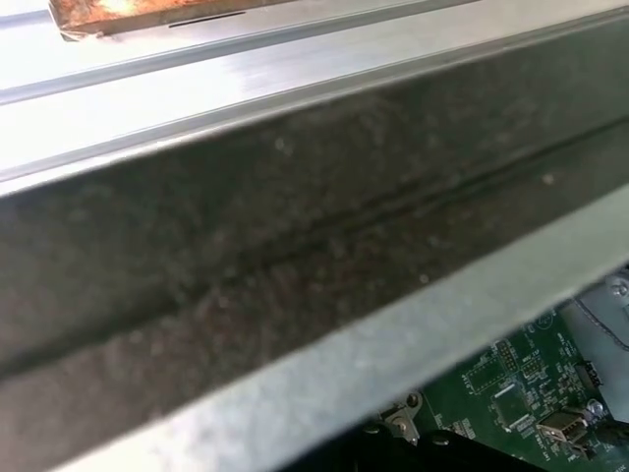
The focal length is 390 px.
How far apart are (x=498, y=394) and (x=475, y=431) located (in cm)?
2.1

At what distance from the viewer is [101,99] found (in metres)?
0.197

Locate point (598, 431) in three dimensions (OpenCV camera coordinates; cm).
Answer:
(14.1, 9.5, 19.1)

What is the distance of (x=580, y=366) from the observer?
196 mm

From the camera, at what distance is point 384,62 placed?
0.241 metres

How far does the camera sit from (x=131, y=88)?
202 millimetres

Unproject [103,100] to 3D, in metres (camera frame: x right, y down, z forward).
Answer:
(-0.108, -0.072, 0.197)

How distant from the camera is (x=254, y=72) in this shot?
220 millimetres

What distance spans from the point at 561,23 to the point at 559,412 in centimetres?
27.1

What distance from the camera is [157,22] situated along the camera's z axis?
210mm

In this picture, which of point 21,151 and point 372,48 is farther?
point 372,48

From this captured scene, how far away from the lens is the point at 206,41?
0.712 ft

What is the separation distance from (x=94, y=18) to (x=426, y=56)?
19.2 cm

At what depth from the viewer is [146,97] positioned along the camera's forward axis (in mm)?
203

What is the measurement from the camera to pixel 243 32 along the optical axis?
223mm

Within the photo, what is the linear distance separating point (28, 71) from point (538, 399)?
0.984 ft

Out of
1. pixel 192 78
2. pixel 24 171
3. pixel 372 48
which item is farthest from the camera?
pixel 372 48

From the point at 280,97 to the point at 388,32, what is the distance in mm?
89

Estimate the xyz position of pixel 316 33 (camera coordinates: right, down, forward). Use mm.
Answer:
(1, -126, 235)

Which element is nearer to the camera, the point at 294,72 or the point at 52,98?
the point at 52,98

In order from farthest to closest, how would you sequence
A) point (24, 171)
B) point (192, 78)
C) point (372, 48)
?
point (372, 48)
point (192, 78)
point (24, 171)

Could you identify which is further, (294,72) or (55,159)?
(294,72)

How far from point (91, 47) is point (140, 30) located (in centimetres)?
2.6
